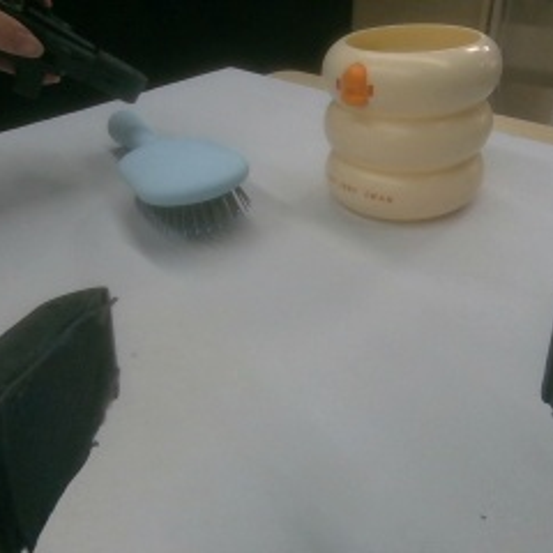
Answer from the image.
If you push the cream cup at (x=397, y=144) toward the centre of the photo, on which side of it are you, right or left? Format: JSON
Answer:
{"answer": "right"}
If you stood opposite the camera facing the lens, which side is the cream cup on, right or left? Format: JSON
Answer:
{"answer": "left"}
